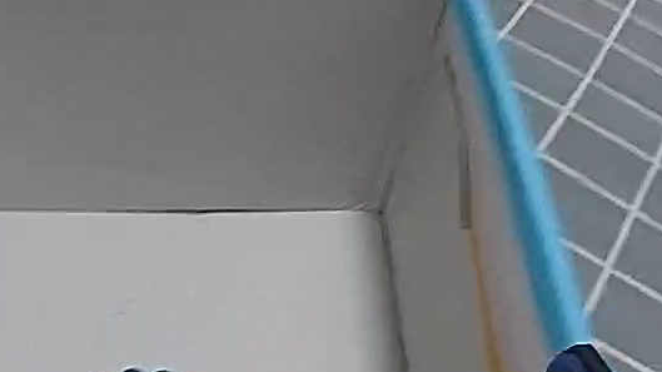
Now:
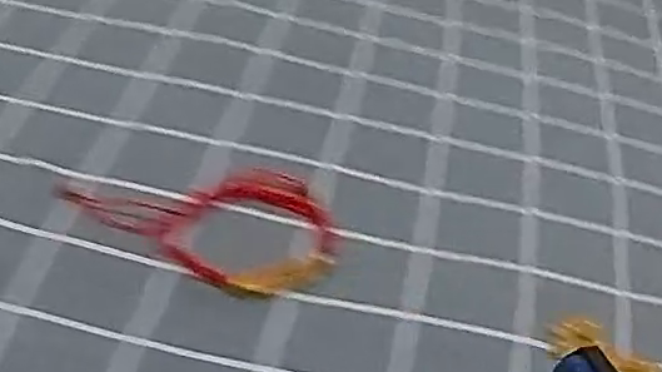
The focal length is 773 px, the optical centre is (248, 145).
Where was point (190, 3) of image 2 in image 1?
out of view
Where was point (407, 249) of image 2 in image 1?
out of view
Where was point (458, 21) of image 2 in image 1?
out of view
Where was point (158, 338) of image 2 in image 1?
out of view
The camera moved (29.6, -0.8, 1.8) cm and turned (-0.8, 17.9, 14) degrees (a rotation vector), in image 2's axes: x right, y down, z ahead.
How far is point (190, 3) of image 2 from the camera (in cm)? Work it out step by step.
In image 1: out of view, so can't triangulate
Depth by eye ~ 44.2 cm
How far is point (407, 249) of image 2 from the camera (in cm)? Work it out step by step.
In image 1: out of view, so can't triangulate
Depth by eye ~ 33.0 cm
